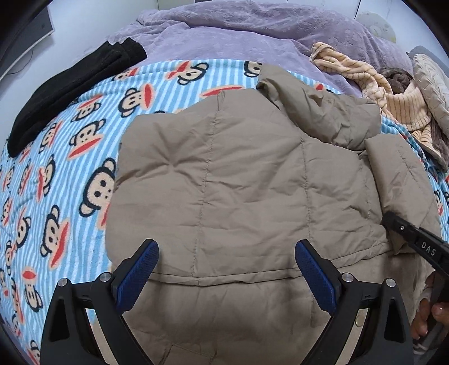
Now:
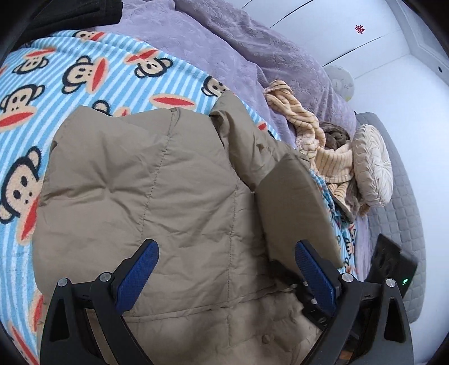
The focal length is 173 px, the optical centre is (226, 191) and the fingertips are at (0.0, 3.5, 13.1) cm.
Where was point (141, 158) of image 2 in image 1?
[194, 132]
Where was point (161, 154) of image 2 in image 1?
[212, 125]
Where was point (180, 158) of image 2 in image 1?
[230, 123]
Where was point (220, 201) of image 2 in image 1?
[284, 153]
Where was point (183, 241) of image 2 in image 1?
[248, 196]
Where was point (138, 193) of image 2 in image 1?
[198, 160]
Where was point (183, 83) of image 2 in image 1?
[225, 75]
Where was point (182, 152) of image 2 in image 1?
[232, 118]
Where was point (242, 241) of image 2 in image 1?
[320, 193]
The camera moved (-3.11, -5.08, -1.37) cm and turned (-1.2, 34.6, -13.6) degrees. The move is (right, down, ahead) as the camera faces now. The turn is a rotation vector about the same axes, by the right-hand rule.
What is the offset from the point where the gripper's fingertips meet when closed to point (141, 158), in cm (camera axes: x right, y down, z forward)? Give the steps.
Same point in image 1: (194, 132)
Lens distortion: noticeable, but triangulation still works here
Corrected for the turn = (194, 132) rotated by (1.2, -34.6, 13.6) degrees = (78, 83)
Shift in y = 83 − 158 = -75 px
Pixels from centre = 83 − 191 = -108 px
Depth = (focal length × move down − pixels from centre × move ahead) ÷ shift = (173 × (-5.08) − (-108) × (-1.37)) ÷ (-75) = (-878.84 − 147.96) ÷ (-75) = -1026.8 ÷ (-75) = 13.7 cm
Right of the camera ≈ -7.4 cm
Down from the camera ≈ -2.9 cm
From the fingertips = (right, down, depth) − fingertips = (-7.4, -2.9, 13.7) − (0.0, 3.5, 13.1) = (-7.4, -6.4, 0.6) cm
If I closed now, would that point be between the fingertips? no
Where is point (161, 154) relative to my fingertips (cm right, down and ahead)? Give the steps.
Same point in image 1: (212, 125)
Lens distortion: small
Corrected for the turn = (212, 125) rotated by (1.2, -34.6, 13.6) degrees = (109, 87)
Shift in y = 87 − 154 = -67 px
Pixels from centre = 87 − 191 = -104 px
Depth = (focal length × move down − pixels from centre × move ahead) ÷ shift = (173 × (-5.08) − (-104) × (-1.37)) ÷ (-67) = (-878.84 − 142.48) ÷ (-67) = -1021.32 ÷ (-67) = 15.2 cm
Right of the camera ≈ -6.1 cm
Down from the camera ≈ -3.5 cm
From the fingertips = (right, down, depth) − fingertips = (-6.1, -3.5, 15.2) − (0.0, 3.5, 13.1) = (-6.1, -7.0, 2.1) cm
If I closed now, would that point be between the fingertips? no
